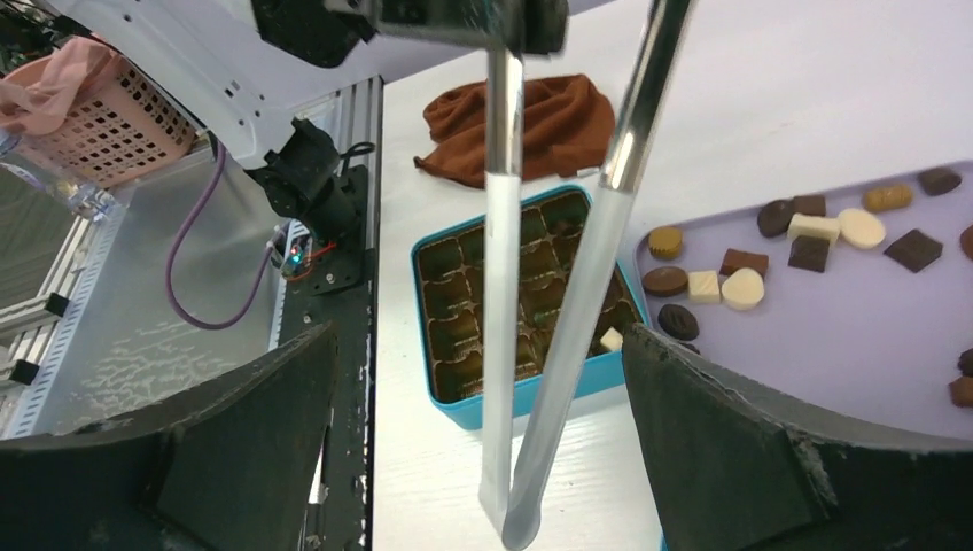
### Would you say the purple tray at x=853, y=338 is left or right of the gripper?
right

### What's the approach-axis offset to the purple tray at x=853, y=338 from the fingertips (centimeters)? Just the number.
11.8

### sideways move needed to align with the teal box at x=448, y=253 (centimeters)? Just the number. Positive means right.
-3.5

